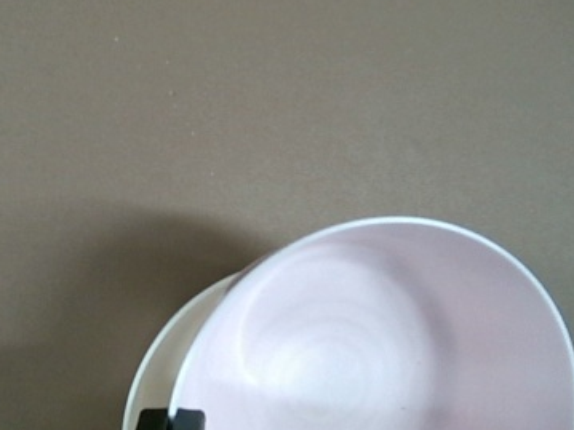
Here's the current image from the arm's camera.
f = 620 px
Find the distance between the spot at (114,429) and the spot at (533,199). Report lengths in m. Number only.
0.208
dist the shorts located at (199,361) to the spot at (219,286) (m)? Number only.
no shorts visible
